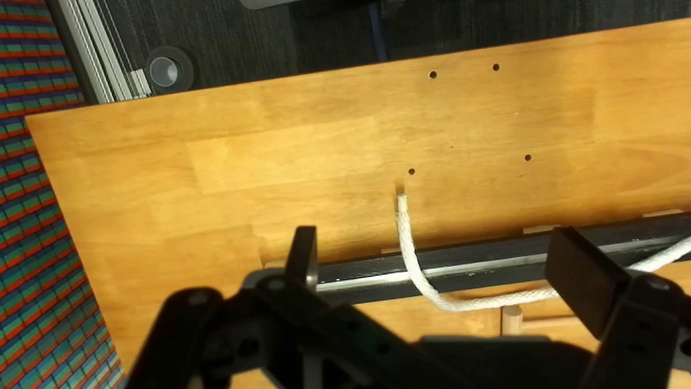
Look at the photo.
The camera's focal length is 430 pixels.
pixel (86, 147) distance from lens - 0.613 m
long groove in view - YES
